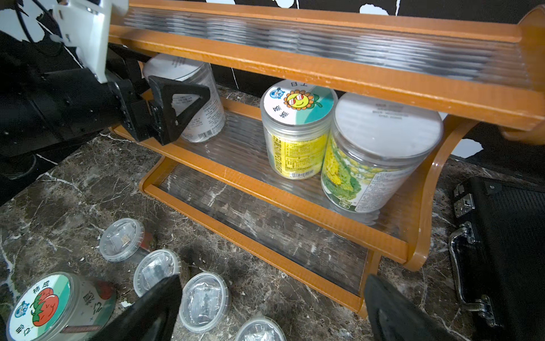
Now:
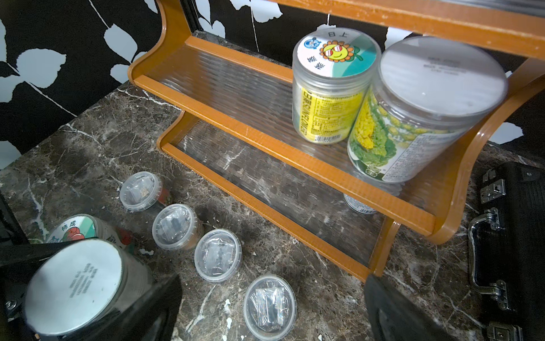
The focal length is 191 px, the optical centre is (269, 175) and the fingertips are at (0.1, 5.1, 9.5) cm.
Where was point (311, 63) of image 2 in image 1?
[277, 112]
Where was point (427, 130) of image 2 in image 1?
[382, 169]
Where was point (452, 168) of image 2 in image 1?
[418, 193]
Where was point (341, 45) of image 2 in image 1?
[303, 94]
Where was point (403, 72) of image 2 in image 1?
[354, 120]
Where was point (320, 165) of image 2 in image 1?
[297, 201]
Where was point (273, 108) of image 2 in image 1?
[254, 144]
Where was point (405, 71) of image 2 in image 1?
[356, 119]
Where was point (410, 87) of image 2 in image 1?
[361, 134]
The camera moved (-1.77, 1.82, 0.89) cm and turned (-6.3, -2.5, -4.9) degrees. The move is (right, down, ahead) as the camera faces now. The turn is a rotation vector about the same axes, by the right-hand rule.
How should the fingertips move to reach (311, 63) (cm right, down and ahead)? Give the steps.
Same point in image 1: (277, 112)
Lens distortion: small, but non-square pixels can throw off triangulation
Estimated depth ≈ 18.1 cm
Right of the camera ≈ 4.0 cm
Down from the camera ≈ -9.8 cm
Offset = (right, down, depth) - fingertips = (4.0, -9.8, 18.1) - (0.1, 5.1, 9.5) = (3.9, -14.9, 8.6) cm
Between the fingers? no
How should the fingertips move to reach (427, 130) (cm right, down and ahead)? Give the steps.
Same point in image 1: (382, 169)
Lens distortion: small
Corrected for the turn = (382, 169) rotated by (6.3, 2.5, 4.9) degrees = (395, 158)
Parallax in x = 395 - 427 = -32 px
Pixels from centre = 395 - 269 = 126 px
Depth = (focal length · move right - pixels from centre · move ahead) / parallax = (191 · (-1.77) - 126 · 0.89) / (-32) = (-338.07 - 112.14) / (-32) = -450.21 / (-32) = 14.1 cm
Right of the camera ≈ 11.6 cm
Down from the camera ≈ -3.1 cm
Offset = (right, down, depth) - fingertips = (11.6, -3.1, 14.1) - (0.1, 5.1, 9.5) = (11.5, -8.2, 4.6) cm
Between the fingers? no
